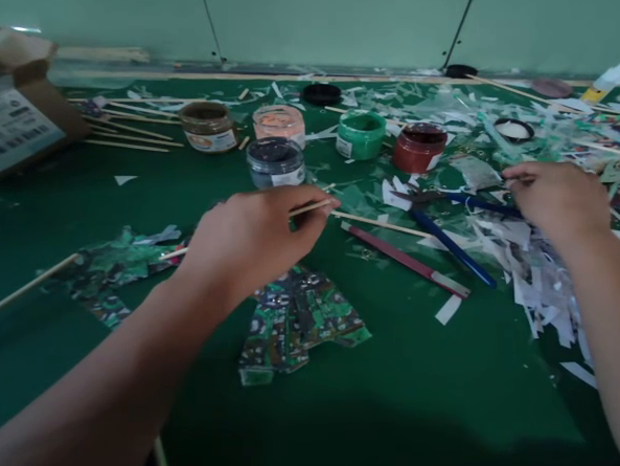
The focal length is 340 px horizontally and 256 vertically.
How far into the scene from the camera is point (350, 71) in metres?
0.548

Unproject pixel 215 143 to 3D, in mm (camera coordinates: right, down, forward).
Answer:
(-100, -128, 370)

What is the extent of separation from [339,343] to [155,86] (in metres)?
0.491

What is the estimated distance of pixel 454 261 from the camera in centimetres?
29.5

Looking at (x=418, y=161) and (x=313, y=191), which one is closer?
(x=313, y=191)

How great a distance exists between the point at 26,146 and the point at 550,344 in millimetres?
512

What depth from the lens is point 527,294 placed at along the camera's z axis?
0.271m

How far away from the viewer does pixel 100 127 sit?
40.6cm

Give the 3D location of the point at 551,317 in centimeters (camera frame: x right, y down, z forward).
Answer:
(19.4, 8.9, 25.9)

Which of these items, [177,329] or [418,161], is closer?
[177,329]

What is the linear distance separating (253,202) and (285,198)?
0.023 m

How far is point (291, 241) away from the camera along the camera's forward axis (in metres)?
0.244

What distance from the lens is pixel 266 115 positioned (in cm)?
37.8

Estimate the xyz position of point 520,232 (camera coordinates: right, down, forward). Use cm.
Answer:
(20.5, 0.0, 30.8)

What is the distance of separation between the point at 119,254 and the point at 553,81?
2.297ft

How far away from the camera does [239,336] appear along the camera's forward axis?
0.266 metres

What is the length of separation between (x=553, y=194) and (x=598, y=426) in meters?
0.215

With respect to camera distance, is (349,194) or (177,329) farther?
(349,194)

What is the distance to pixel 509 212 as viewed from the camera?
327 mm

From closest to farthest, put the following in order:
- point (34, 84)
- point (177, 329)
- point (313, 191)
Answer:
1. point (177, 329)
2. point (313, 191)
3. point (34, 84)

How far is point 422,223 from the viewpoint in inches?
12.47

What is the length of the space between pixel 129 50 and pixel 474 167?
1.878 ft

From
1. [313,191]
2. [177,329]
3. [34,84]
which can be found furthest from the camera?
[34,84]
